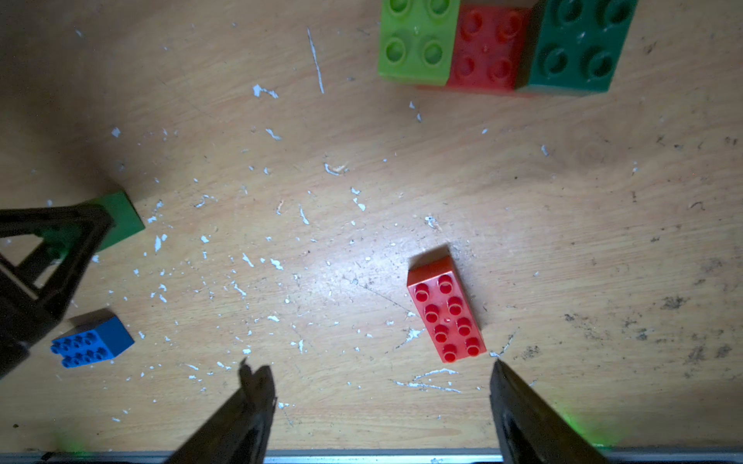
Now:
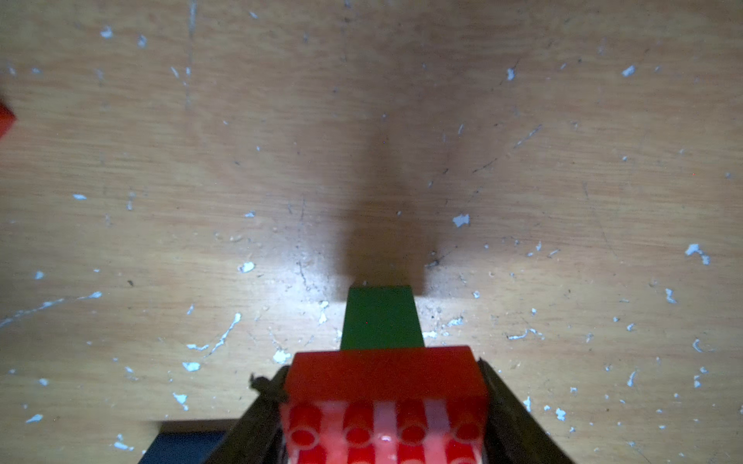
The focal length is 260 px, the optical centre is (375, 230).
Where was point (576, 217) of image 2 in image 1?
[170, 102]
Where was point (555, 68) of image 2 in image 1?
[94, 16]
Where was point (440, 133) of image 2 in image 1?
[73, 84]
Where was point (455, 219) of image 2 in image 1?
[114, 133]
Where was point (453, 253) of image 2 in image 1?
[127, 156]
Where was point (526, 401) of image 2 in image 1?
[244, 257]
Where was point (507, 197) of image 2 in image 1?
[127, 106]
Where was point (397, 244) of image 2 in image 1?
[99, 162]
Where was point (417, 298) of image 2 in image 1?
[130, 194]
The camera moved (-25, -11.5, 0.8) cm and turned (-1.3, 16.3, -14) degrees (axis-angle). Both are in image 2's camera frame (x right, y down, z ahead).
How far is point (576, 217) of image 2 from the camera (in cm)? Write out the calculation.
Match in image 1: (170, 102)
Lens distortion: small, but non-square pixels can throw off triangulation
Depth ≈ 12.1 cm
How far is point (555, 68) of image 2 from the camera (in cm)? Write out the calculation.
Match in image 1: (94, 16)
Lens distortion: small, but non-square pixels can throw off triangulation
Depth ≈ 10.1 cm
